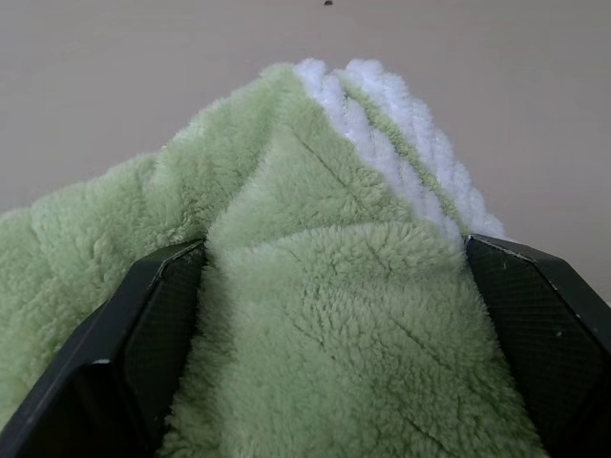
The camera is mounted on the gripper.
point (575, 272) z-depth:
3 inches
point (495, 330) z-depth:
3 inches
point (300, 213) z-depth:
3 inches
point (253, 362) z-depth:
3 inches
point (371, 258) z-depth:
3 inches
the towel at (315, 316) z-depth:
3 inches
